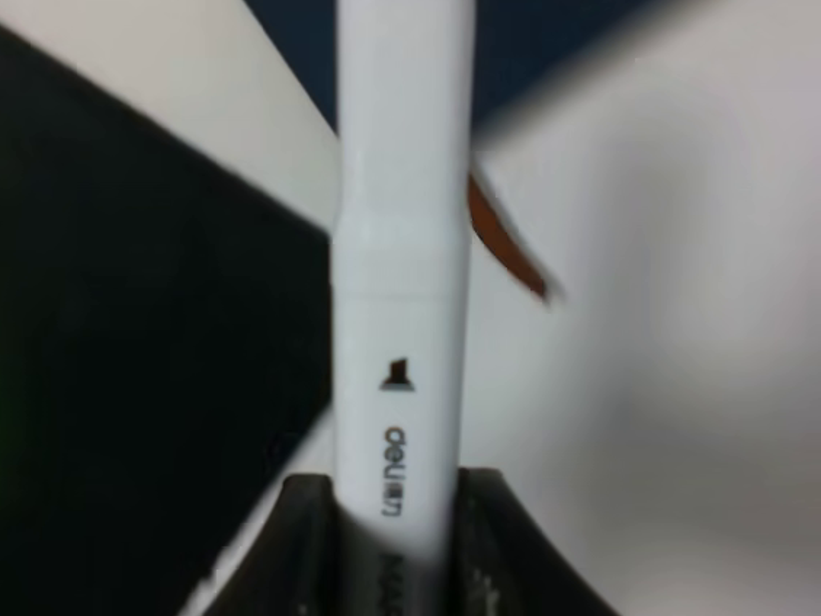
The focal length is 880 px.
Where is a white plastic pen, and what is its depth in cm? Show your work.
Position in the image: (406, 16)
Endpoints: (334, 312), (464, 314)
Apparent size = √((464 - 334)² + (314 - 312)²) = 130 px
Real size ≈ 1.4 cm
Distance from the camera = focal length · real size / apparent size = 880 · 1.4 / 130 = 9.5 cm
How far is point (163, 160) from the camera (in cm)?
22.5
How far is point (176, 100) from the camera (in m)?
0.22
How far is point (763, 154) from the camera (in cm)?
22.1
